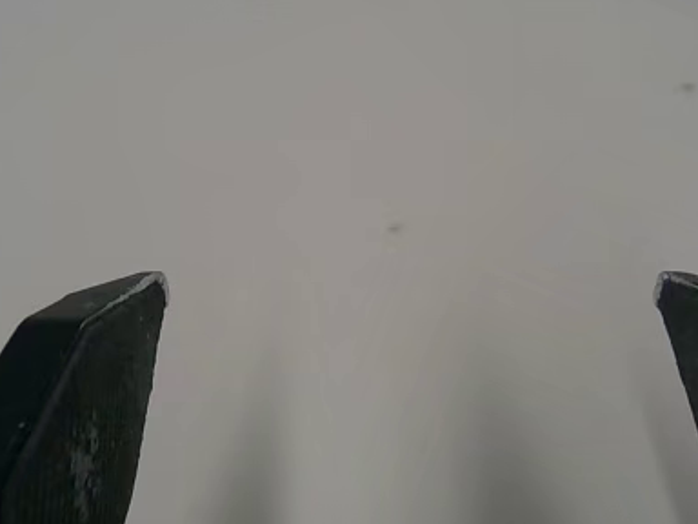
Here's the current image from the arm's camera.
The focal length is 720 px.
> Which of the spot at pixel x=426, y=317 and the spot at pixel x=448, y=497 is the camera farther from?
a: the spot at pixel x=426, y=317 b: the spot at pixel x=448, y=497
a
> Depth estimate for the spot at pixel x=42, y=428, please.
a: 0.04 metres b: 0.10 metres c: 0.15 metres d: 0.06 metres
d
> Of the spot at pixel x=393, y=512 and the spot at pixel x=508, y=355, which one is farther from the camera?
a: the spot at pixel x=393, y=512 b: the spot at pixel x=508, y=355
b
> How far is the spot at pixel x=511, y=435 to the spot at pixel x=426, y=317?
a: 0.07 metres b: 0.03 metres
b
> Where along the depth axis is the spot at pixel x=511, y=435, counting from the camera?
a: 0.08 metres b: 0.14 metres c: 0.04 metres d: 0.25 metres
b
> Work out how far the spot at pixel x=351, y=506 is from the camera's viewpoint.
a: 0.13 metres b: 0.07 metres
a
